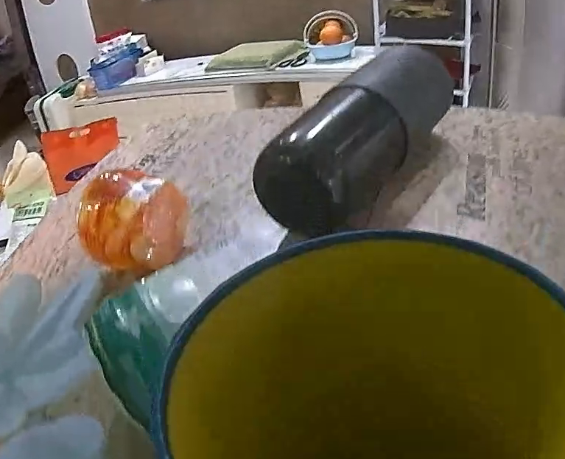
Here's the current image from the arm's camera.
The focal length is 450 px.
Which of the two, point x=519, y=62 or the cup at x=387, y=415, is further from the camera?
point x=519, y=62
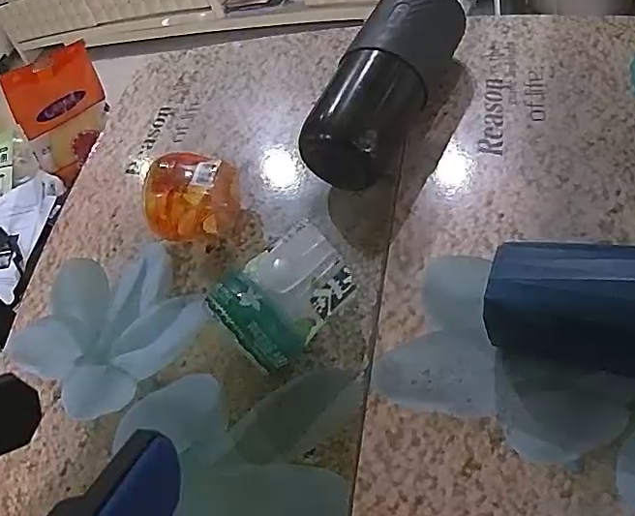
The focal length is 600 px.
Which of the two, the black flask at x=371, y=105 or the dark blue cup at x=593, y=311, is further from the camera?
black flask
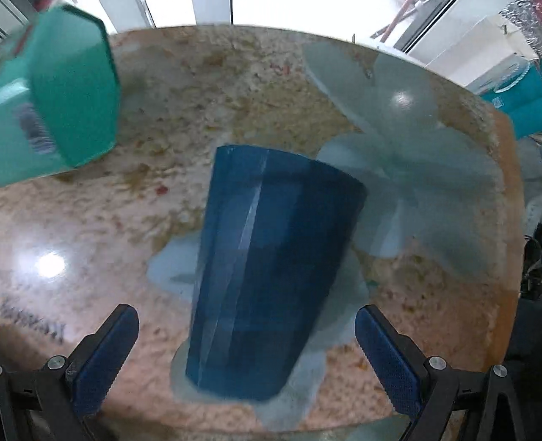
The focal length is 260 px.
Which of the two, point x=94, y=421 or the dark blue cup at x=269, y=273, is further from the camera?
point x=94, y=421
